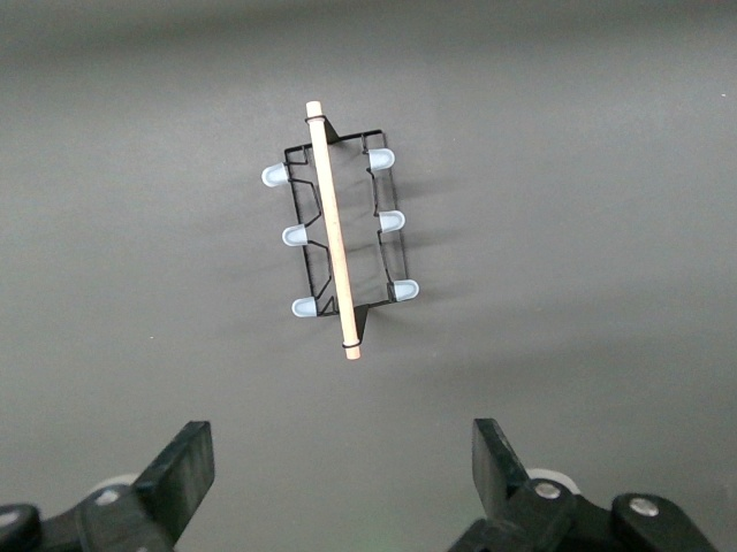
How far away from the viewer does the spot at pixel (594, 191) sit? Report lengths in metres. 0.596 m.
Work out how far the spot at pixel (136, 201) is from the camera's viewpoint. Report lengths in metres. 0.613 m.
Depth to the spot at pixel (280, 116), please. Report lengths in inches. 23.3 in.
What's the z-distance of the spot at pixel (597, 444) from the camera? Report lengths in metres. 0.646 m.
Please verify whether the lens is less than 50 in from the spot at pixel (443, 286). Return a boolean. True
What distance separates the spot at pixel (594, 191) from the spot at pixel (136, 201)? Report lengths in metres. 0.625 m.
